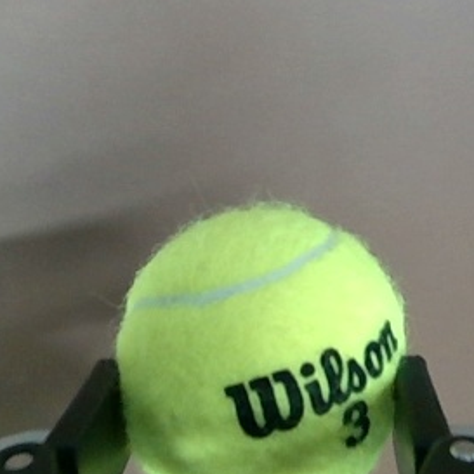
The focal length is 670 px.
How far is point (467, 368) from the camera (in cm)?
52.8
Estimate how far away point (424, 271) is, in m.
0.502
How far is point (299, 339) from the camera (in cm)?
12.4
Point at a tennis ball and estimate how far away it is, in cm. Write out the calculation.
Position in the image: (259, 344)
Endpoints: (117, 339), (391, 385)
Apparent span = √((391 - 117)² + (385 - 339)²) = 278 px
Actual span ≈ 5.6 cm
Depth = focal length × actual span / apparent span = 670 × 5.6 / 278 = 13.5 cm
